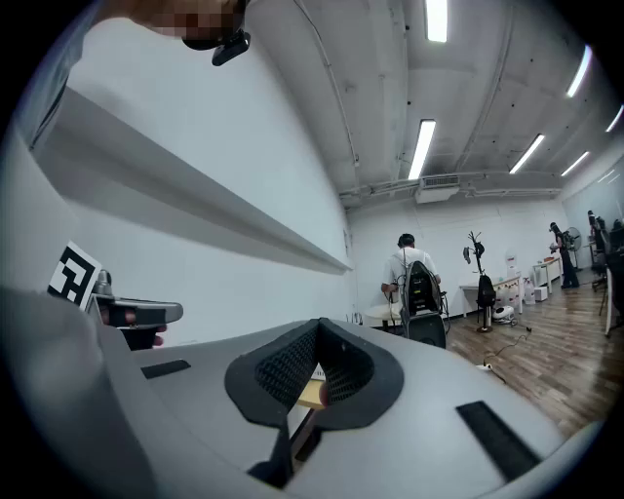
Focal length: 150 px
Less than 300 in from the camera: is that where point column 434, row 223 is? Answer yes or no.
Yes
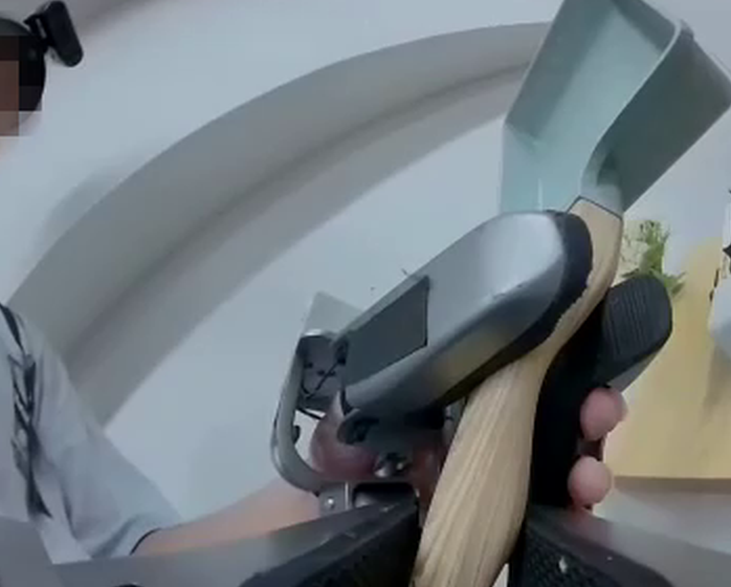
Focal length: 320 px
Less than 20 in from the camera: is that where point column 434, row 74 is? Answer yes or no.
No
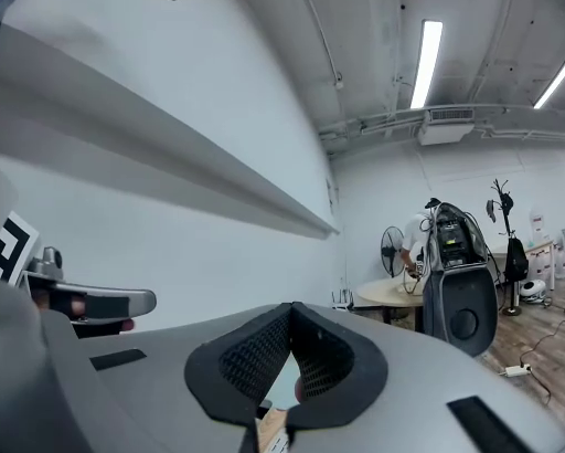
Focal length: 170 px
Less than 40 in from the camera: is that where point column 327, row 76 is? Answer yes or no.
No
